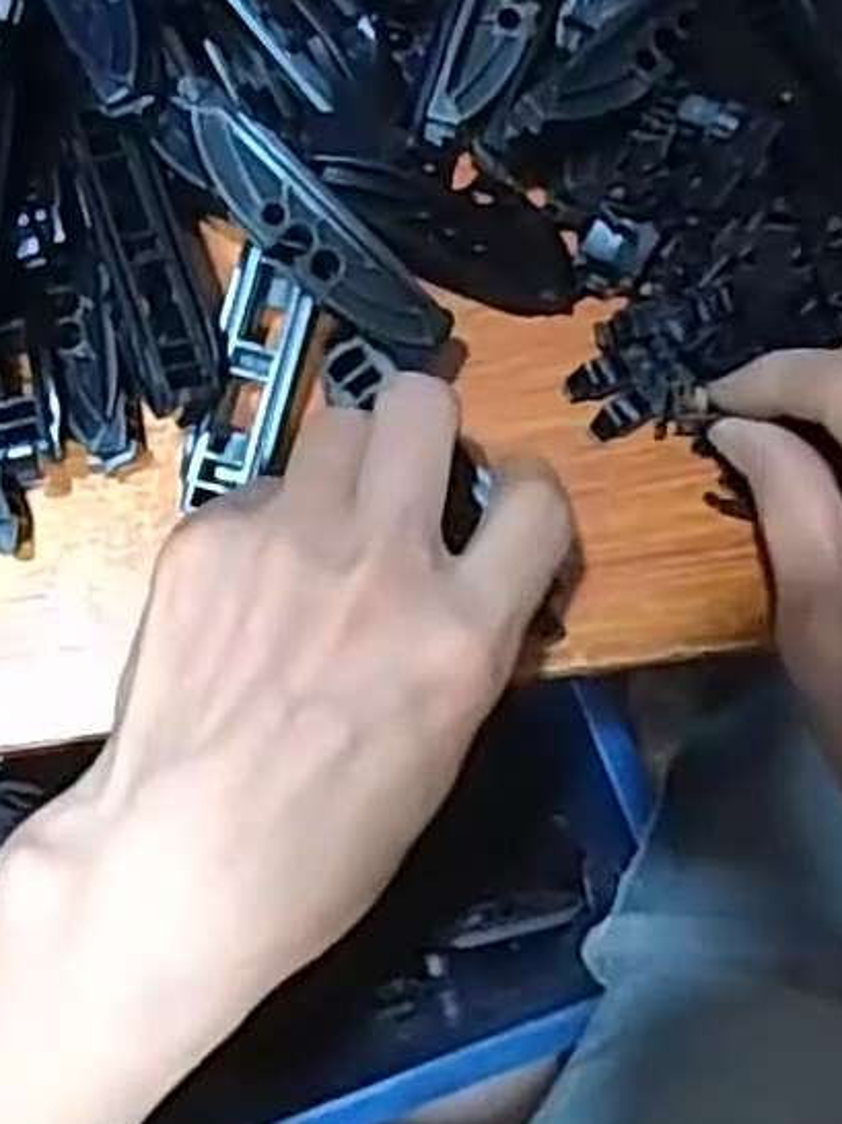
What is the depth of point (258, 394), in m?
0.309
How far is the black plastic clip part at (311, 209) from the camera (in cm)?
29.9
